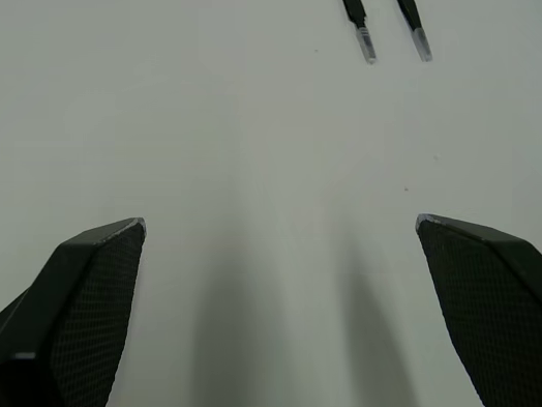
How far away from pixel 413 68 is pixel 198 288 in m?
0.150

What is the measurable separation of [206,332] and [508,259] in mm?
79

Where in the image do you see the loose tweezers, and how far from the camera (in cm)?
(353, 7), 22.0 cm

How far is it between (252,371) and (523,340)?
0.230ft

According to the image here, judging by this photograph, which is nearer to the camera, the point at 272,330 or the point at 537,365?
the point at 537,365

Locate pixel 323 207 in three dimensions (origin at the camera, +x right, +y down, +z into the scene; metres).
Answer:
(0.018, 0.001, 0.147)

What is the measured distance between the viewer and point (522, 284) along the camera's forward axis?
6.6cm

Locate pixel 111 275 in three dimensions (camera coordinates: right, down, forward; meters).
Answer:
(-0.031, 0.014, 0.077)

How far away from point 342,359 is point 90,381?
0.244 feet

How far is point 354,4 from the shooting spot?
222 millimetres

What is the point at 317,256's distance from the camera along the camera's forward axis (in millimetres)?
137

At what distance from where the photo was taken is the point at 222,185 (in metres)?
0.147

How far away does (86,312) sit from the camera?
65 millimetres

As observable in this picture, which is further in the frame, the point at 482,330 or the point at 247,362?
the point at 247,362

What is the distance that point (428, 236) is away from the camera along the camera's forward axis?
3.91 inches

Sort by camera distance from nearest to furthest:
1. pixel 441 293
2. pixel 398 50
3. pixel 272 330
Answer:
pixel 441 293, pixel 272 330, pixel 398 50

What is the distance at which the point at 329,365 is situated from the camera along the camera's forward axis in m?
0.119

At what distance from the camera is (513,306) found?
2.69 inches
